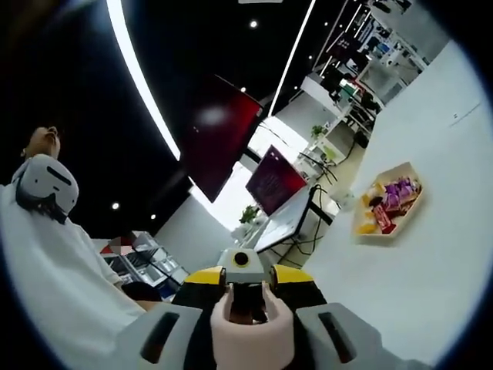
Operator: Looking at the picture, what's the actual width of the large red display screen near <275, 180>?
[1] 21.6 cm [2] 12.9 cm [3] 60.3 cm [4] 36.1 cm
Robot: [1]
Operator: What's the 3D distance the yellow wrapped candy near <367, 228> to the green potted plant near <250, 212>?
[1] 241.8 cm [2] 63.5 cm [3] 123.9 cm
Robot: [1]
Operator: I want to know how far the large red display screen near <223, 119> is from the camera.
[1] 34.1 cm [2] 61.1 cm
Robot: [2]
